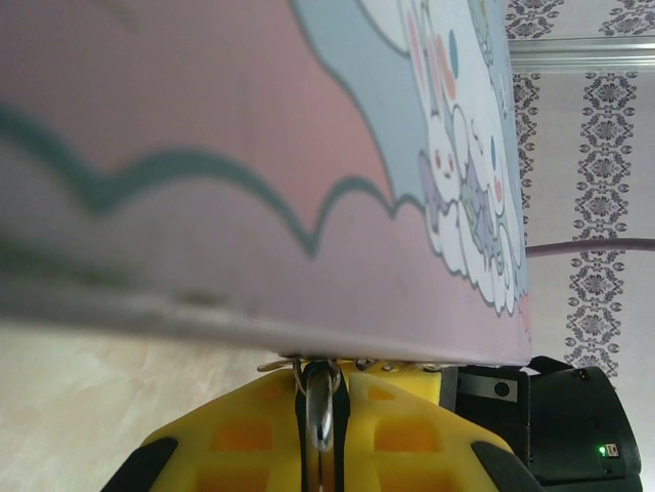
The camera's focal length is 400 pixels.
1. What is the distance between the padlock at <320, 405> and pixel <522, 19>, measured point to point? Use a full sentence.
distance from the padlock at <320, 405> to pixel <522, 19> is roughly 707 mm
2. Give me the depth of the padlock at <320, 405>. Use a full sentence.
The padlock at <320, 405> sits 70 mm from the camera.
3. Which one is deeper in the image, pixel <325, 394> or pixel <522, 19>? Use a full sentence.
Depth comparison of pixel <522, 19> and pixel <325, 394>: the farther is pixel <522, 19>.
